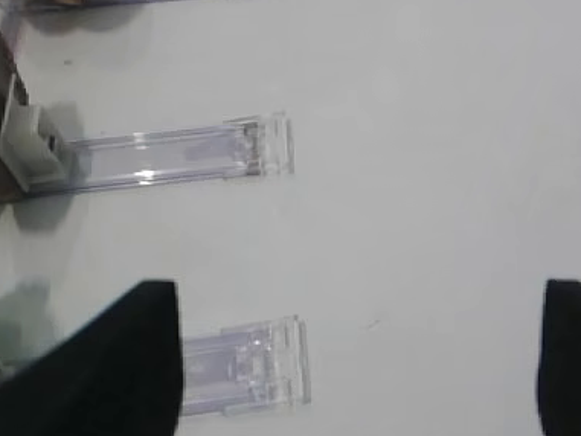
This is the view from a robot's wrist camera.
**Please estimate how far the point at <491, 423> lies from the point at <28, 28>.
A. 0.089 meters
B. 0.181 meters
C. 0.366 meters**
C

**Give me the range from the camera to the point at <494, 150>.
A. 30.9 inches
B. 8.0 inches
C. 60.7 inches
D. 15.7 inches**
D

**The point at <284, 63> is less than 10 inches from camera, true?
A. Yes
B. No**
B

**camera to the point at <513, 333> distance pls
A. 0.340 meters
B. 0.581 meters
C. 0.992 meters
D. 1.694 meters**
A

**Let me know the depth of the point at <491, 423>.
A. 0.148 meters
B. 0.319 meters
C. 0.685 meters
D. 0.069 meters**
B

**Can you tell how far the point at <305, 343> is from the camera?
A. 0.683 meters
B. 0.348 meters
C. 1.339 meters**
B

